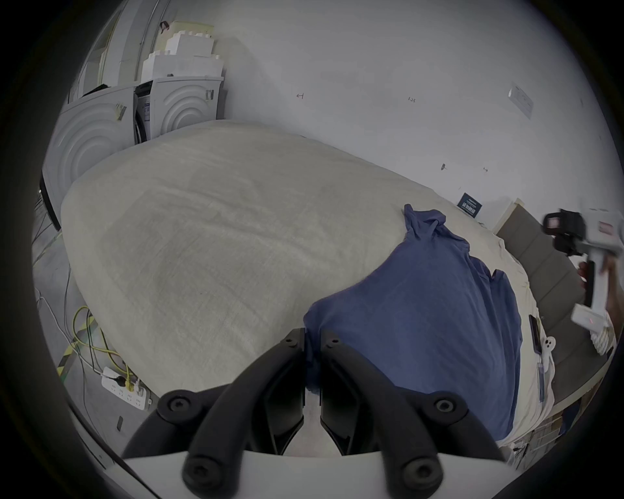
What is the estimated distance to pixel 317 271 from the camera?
0.894ft

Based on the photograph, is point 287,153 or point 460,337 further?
point 287,153

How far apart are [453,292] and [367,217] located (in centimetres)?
26.1

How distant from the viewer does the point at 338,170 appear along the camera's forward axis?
2.030 ft

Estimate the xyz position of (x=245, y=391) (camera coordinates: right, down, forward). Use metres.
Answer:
(-0.024, 0.051, 0.051)

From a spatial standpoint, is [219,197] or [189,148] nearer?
[219,197]

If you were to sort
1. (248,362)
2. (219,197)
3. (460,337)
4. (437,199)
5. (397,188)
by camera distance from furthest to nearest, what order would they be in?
1. (437,199)
2. (397,188)
3. (219,197)
4. (460,337)
5. (248,362)

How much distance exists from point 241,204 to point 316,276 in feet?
0.67

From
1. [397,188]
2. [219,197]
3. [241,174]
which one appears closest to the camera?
[219,197]

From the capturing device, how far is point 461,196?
2.984 feet

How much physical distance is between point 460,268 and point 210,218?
22.31 inches

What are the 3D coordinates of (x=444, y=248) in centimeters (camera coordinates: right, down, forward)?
(35.1, -0.6, 41.1)

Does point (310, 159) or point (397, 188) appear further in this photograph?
point (397, 188)

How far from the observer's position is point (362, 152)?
100.6cm

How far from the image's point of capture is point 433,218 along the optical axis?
46.0 cm

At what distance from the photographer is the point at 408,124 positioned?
2.636 ft

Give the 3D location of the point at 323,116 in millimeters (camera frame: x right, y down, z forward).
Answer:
(67, -824, 943)

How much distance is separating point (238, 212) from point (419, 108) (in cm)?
111.6

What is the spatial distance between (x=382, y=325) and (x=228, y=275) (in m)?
0.21

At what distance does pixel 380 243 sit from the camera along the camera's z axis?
365mm

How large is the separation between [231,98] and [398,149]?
1262 millimetres

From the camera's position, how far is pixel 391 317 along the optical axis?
0.23 metres

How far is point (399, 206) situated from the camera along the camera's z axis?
54.2cm
